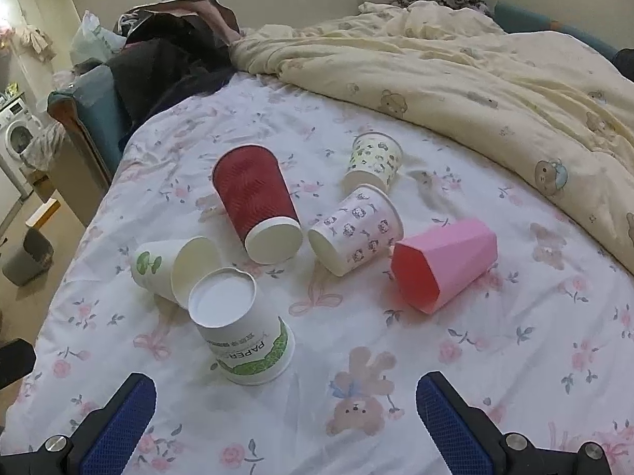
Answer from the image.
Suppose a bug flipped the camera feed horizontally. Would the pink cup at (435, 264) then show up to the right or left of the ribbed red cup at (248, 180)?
Left.
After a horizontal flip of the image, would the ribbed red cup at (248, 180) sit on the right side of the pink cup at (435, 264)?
Yes.
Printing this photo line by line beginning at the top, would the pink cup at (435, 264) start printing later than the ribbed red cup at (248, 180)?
Yes.
